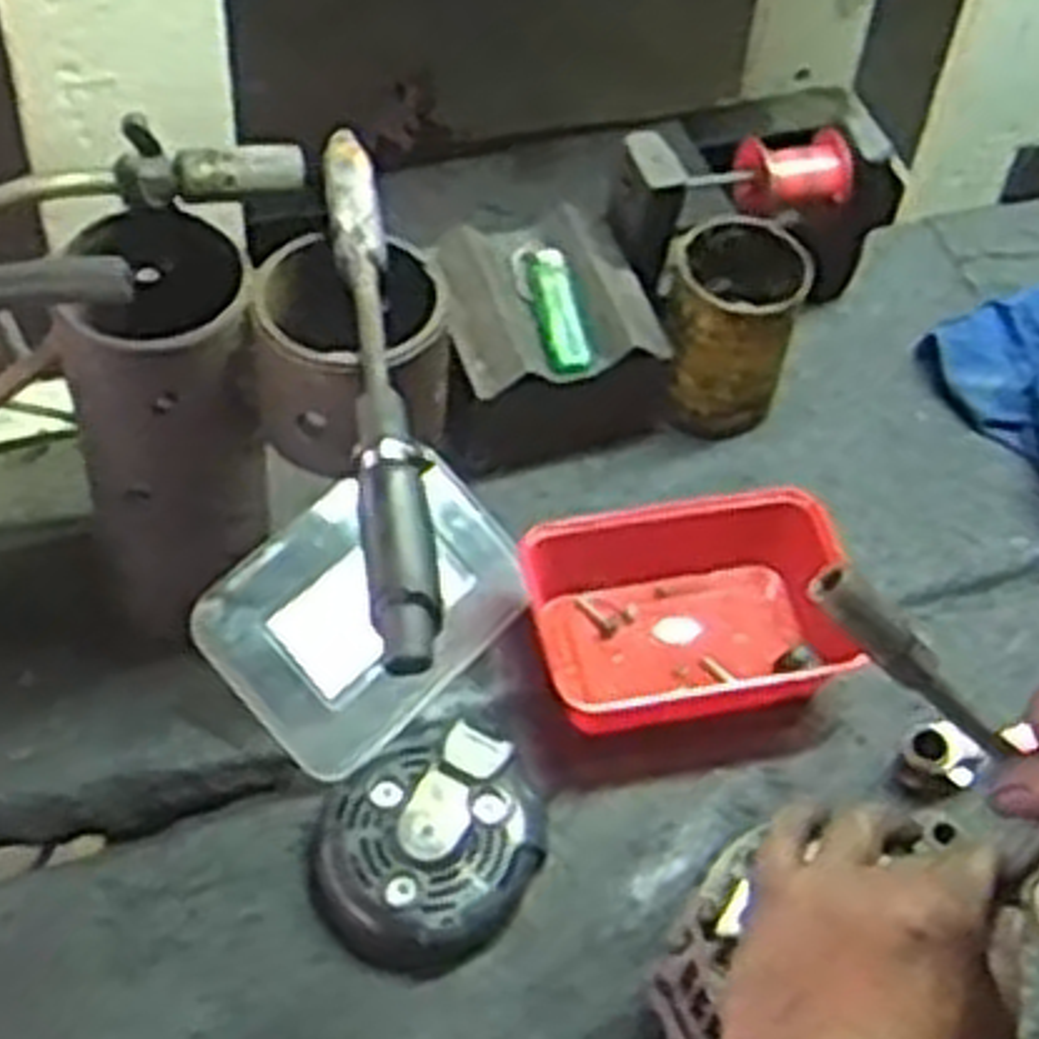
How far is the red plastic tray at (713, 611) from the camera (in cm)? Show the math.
Edge pixels: (531, 612), (846, 556)
Physical size parallel to the image plane ≈ 17.5 cm
Size in pixels = √((846 − 531)² + (612 − 556)²) = 320 px
Focal length ≈ 1620 px
Depth = focal length × physical size ÷ size in pixels = 1620 × 17.5 ÷ 320 = 88.6 cm
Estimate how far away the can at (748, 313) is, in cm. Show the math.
Edge pixels: (759, 218), (686, 432)
Physical size parallel to the image plane ≈ 13.5 cm
Size in pixels = √((759 − 686)² + (432 − 218)²) = 226 px
Depth = focal length × physical size ÷ size in pixels = 1620 × 13.5 ÷ 226 = 96.8 cm
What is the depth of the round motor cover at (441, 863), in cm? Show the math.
Edge pixels: (426, 728), (426, 977)
Physical size parallel to the image plane ≈ 12.3 cm
Size in pixels = 977 − 728 = 249 px
Depth = focal length × physical size ÷ size in pixels = 1620 × 12.3 ÷ 249 = 80.0 cm
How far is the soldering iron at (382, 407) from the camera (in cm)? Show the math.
Edge pixels: (351, 129), (412, 675)
Physical size parallel to the image plane ≈ 23.1 cm
Size in pixels = √((412 − 351)² + (675 − 129)²) = 549 px
Depth = focal length × physical size ÷ size in pixels = 1620 × 23.1 ÷ 549 = 68.2 cm
